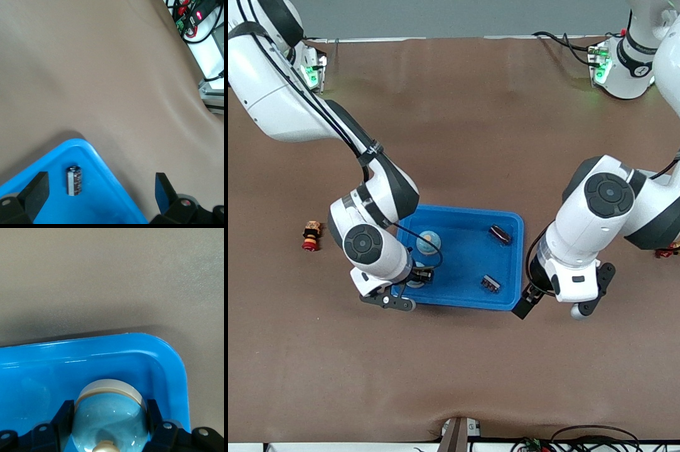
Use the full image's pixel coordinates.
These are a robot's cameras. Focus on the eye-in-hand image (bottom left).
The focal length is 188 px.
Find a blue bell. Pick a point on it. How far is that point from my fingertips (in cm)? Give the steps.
Where the fingertips would meet: pixel (110, 407), depth ~ 16.4 cm
Blue bell: pixel (109, 416), depth ~ 12.3 cm
Forward = object depth - fingertip depth = 12.3 - 16.4 = -4.1 cm
Right of the fingertips ~ 0.2 cm
Down from the fingertips ~ -0.9 cm
Straight-line distance = sqrt(forward**2 + right**2 + down**2) = sqrt((-4.1)**2 + 0.2**2 + (-0.9)**2) = 4.2 cm
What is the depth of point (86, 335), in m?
0.170
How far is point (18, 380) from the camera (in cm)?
18.3
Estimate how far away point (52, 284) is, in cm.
16.5
